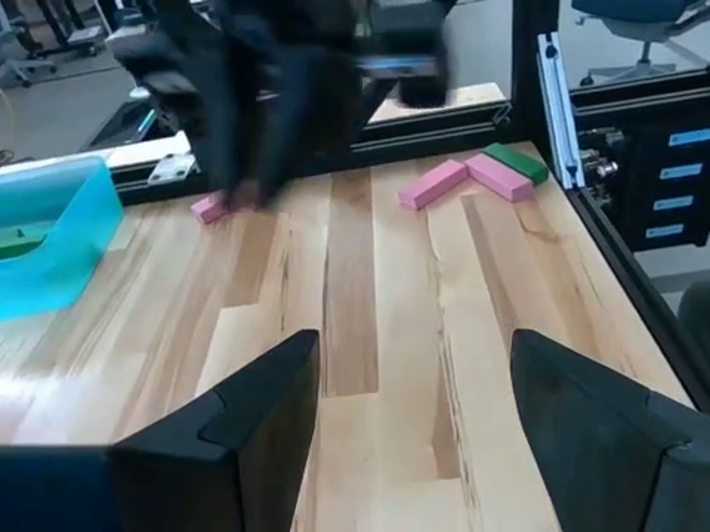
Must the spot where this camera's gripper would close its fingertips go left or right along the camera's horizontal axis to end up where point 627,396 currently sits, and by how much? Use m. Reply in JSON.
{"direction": "right", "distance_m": 0.027}

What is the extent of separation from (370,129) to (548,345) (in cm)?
51.2

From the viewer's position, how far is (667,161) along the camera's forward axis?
0.524 metres

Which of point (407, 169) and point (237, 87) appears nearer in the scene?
point (237, 87)

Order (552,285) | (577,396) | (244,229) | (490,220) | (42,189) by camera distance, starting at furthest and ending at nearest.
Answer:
(42,189), (244,229), (490,220), (552,285), (577,396)

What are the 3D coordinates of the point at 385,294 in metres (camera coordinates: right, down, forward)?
(0.025, 0.023, 0.383)

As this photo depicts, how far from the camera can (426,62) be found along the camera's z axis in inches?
8.64

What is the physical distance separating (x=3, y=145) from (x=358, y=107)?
13.179ft

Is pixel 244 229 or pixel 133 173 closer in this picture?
pixel 244 229

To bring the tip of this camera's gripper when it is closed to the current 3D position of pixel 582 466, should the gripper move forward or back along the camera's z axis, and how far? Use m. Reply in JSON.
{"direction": "back", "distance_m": 0.033}

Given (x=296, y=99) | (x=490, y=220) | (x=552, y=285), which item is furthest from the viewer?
(x=490, y=220)

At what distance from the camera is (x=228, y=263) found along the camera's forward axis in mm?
456

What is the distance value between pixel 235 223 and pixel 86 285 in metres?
0.154

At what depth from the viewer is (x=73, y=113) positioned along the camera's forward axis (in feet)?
11.936

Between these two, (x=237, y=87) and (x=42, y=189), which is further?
(x=42, y=189)

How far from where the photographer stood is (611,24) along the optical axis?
2010 millimetres

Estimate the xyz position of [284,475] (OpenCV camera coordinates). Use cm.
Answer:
(-1.2, 3.5, 8.0)

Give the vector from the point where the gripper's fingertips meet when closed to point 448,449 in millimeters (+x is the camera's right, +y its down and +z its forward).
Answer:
(39, 87, 166)

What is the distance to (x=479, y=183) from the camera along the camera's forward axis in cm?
47.6

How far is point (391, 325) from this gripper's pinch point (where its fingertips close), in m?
0.249

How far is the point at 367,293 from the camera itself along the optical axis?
38.8 cm

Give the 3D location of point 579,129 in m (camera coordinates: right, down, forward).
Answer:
(0.251, -0.153, 0.525)

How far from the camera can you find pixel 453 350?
327 millimetres

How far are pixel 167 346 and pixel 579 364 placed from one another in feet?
1.182

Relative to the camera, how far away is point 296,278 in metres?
0.421

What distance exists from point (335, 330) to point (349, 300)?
0.032 metres

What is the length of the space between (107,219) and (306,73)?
1.316 feet
